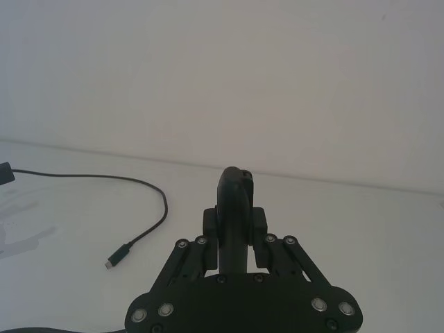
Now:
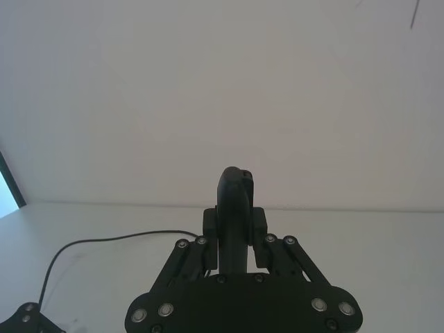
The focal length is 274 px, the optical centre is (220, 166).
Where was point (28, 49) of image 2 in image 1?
out of view
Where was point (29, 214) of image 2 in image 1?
out of view
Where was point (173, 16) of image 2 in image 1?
out of view
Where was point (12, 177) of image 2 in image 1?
out of view
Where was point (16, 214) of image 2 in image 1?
out of view
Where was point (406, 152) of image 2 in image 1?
[367, 129]
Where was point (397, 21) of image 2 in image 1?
out of view
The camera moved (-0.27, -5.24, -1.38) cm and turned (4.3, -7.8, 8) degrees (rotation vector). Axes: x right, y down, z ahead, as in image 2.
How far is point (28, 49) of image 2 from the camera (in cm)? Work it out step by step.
Same point in image 1: out of view, so can't triangulate
Depth by eye ≈ 62.6 cm
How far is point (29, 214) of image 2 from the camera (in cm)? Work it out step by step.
Same point in image 1: out of view, so can't triangulate
Depth by eye ≈ 74.2 cm
